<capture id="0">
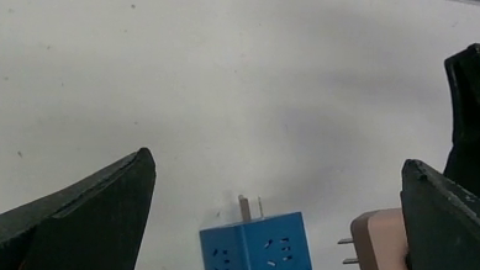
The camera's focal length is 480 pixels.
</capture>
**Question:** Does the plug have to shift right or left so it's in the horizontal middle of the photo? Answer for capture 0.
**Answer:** Left.

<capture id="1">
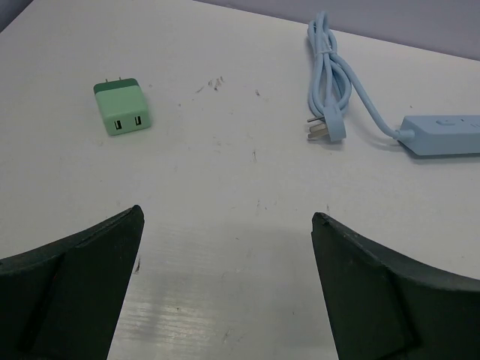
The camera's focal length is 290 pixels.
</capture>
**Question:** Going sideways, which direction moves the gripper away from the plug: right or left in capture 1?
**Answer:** Right.

